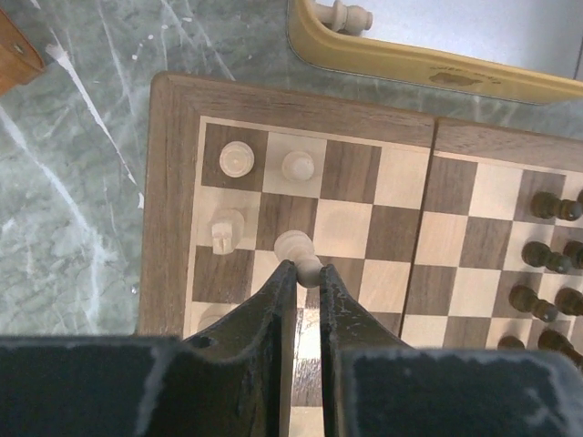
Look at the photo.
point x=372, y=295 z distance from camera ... 220 mm
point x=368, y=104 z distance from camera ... 201 mm
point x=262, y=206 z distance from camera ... 205 mm
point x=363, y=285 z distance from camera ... 219 mm
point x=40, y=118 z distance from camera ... 212 mm
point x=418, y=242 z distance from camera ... 217 mm
